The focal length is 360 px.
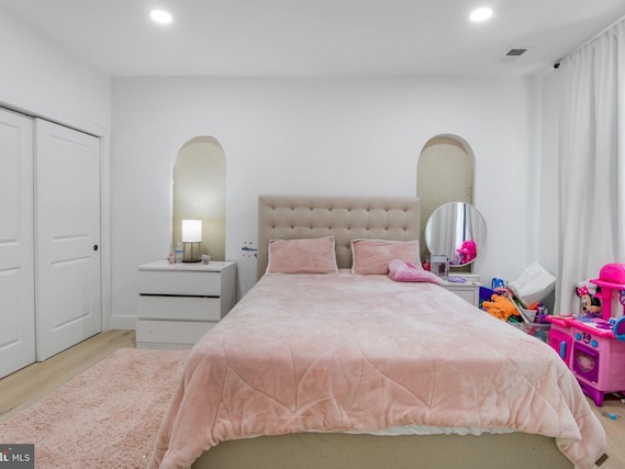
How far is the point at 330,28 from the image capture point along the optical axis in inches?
104

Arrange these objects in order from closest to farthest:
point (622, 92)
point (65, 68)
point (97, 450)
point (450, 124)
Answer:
1. point (97, 450)
2. point (622, 92)
3. point (65, 68)
4. point (450, 124)

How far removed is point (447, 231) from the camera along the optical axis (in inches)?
142

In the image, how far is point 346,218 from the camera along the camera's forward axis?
3473 millimetres

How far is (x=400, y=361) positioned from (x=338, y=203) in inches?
87.5

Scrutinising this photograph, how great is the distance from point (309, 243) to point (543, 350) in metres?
2.08

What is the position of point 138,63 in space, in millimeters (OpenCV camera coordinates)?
(-1576, -1555, 3295)

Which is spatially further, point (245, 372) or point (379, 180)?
point (379, 180)

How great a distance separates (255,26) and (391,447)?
273 cm

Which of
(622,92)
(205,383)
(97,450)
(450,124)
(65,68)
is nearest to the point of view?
(205,383)

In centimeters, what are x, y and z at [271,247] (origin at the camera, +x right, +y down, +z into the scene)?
(-37, 12, 331)

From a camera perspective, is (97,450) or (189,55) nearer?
(97,450)

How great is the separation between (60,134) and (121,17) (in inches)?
44.6

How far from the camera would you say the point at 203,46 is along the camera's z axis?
116 inches

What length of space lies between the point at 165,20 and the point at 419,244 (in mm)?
2807

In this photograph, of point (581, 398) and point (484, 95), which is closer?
point (581, 398)

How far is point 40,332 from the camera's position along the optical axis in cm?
284

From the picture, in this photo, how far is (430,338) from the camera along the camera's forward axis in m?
1.51

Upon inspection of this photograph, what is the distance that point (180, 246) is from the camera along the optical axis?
3683 millimetres

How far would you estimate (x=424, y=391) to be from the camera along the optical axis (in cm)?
137

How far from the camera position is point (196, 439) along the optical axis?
131 centimetres

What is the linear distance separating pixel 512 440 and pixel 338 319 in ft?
2.73

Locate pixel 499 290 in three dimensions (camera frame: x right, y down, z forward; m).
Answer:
(1.70, 0.51, 3.32)
